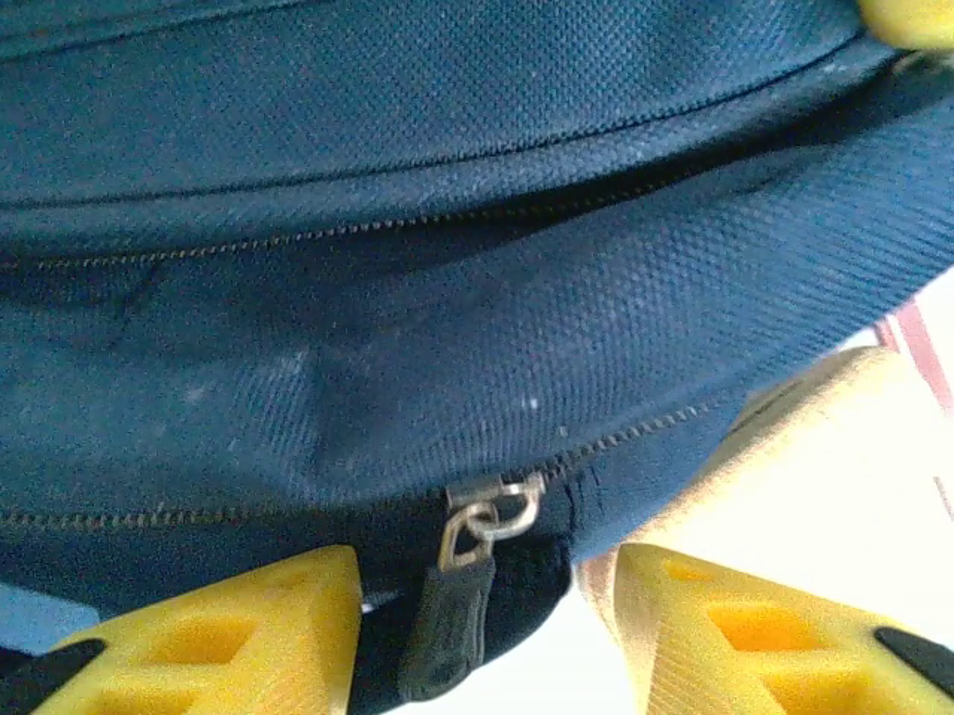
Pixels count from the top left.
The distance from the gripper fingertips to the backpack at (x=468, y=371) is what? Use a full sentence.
The backpack at (x=468, y=371) sits 41 mm from the gripper's fingertips.
